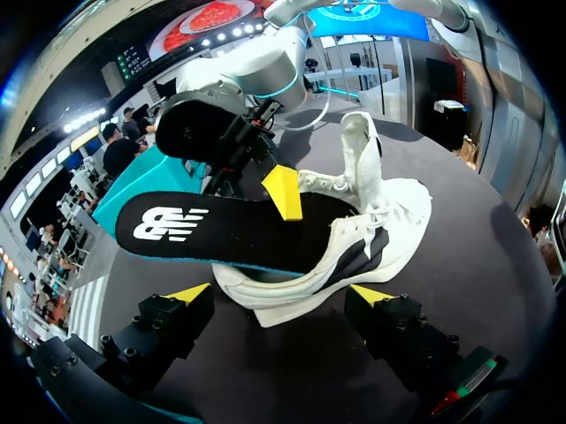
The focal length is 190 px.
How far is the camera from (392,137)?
0.404 m

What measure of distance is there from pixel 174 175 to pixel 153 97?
21.969 ft

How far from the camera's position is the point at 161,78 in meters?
3.871

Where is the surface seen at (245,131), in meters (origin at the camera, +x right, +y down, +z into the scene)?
(-0.032, -0.077, 0.154)

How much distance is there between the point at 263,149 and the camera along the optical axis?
0.147 m

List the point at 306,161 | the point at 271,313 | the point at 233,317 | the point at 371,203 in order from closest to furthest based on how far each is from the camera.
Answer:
the point at 371,203, the point at 271,313, the point at 233,317, the point at 306,161

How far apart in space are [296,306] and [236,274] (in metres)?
0.083

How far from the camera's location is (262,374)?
15.5 centimetres

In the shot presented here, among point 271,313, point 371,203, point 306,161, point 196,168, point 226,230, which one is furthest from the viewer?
point 196,168

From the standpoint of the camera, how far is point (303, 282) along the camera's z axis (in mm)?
138

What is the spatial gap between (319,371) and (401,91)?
6.967 feet

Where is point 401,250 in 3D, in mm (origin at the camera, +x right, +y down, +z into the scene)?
(138, 39, 180)

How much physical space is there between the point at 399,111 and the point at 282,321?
2.129 metres

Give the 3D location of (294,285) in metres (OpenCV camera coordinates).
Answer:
(0.010, 0.054, 0.140)

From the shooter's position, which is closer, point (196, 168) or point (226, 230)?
point (226, 230)

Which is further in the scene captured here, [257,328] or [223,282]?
[257,328]

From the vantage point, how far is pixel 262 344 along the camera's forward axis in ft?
0.597

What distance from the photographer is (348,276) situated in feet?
0.569

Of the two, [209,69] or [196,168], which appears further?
[196,168]

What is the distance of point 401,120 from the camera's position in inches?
58.41

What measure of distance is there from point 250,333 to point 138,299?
258 millimetres

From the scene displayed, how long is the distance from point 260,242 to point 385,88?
7.369 feet

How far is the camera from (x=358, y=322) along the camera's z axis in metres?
0.079
